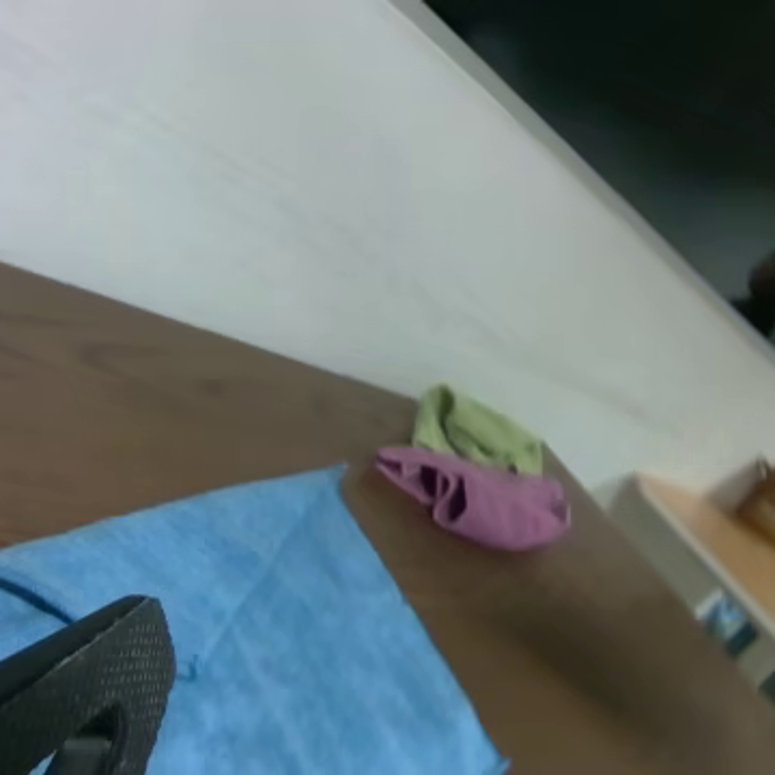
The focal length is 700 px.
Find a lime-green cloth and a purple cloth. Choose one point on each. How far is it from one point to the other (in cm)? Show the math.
Lime-green cloth: pixel (463, 429), depth ≈ 85.3 cm
Purple cloth: pixel (496, 506), depth ≈ 73.7 cm
Gap across the image ≈ 8.3 cm
Depth gap = 85.3 - 73.7 = 11.6 cm
Total distance = √(gap across the image² + depth gap²) = √(8.3² + 11.6²) = 14.3 cm
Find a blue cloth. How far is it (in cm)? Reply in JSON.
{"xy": [315, 685], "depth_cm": 41.5}
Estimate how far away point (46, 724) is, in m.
0.070
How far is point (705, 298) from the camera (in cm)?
126.4
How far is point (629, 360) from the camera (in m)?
1.236
